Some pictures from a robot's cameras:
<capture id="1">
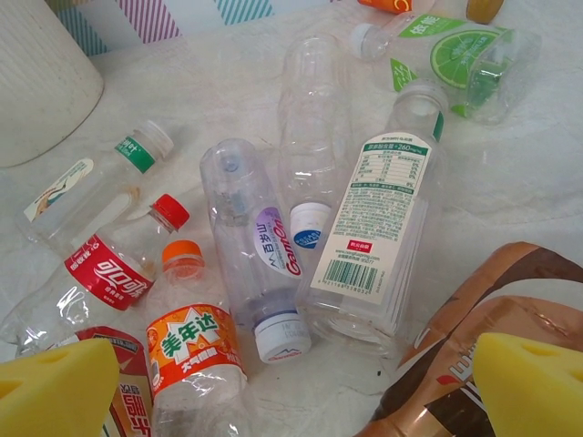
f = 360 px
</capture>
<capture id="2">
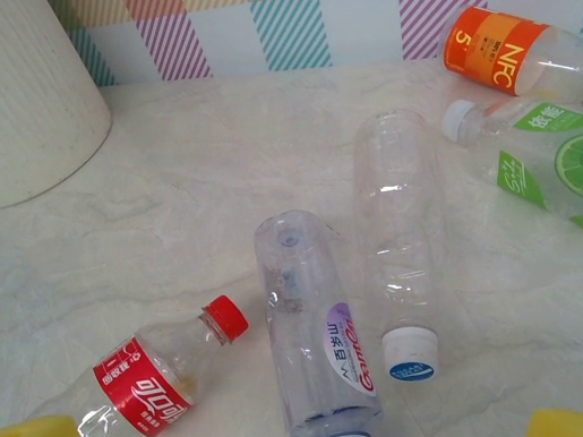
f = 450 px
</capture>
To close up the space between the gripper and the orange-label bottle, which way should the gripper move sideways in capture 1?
Left.
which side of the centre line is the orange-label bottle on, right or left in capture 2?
Right.
